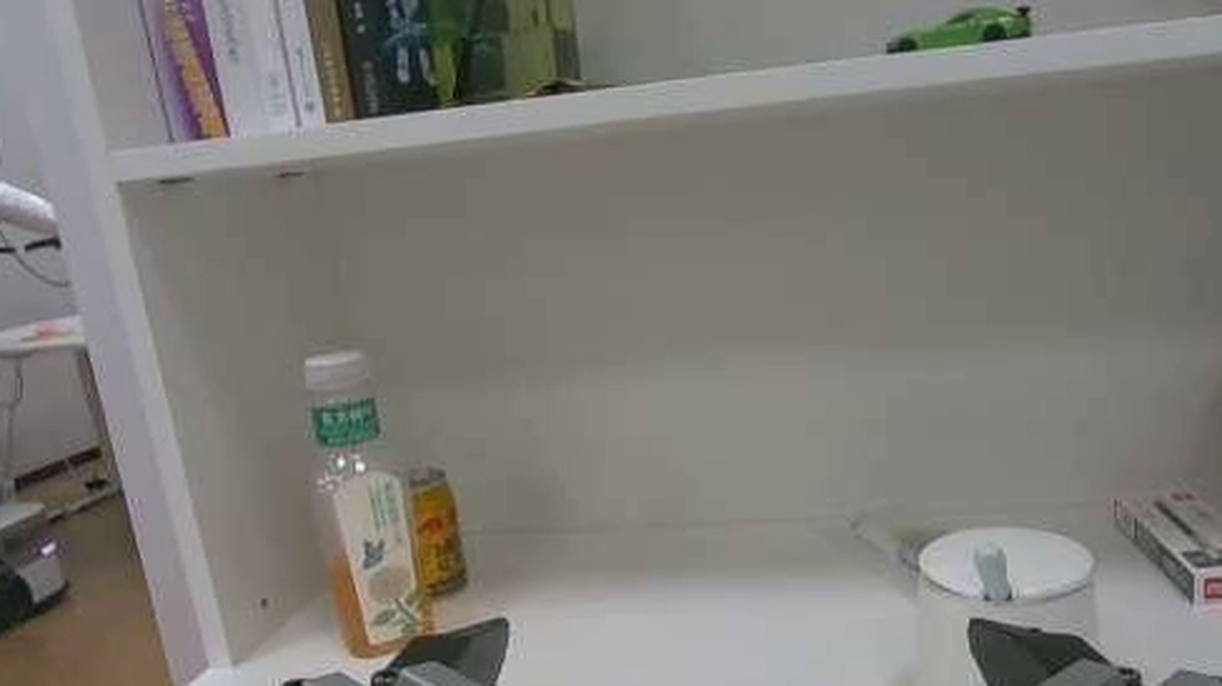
How far back from the lens is the juice bottle at pixel [361, 496]? Roughly is fine.
Answer:
64 cm.
How far back from the lens is the small box? Roughly is fine.
Answer:
64 cm.
Whats the length of the juice bottle at pixel [361, 496]
Roughly is fine.
Answer:
20 cm.
How wide is the juice bottle at pixel [361, 496], for grasping purposes? Roughly is fine.
Answer:
6 cm.
